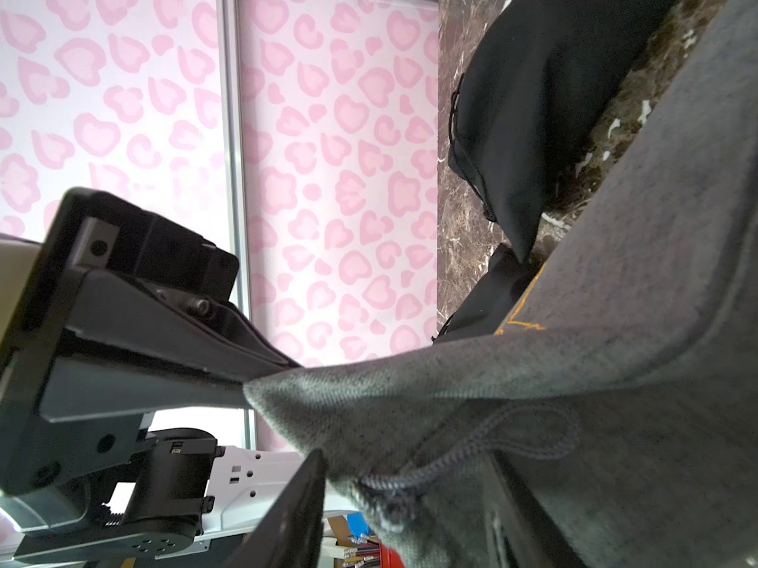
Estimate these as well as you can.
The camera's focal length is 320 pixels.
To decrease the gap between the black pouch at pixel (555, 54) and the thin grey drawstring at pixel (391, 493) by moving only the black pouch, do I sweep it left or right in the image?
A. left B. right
A
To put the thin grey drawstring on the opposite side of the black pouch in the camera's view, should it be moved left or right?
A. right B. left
A
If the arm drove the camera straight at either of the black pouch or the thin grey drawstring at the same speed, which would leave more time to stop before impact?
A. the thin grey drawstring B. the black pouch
B
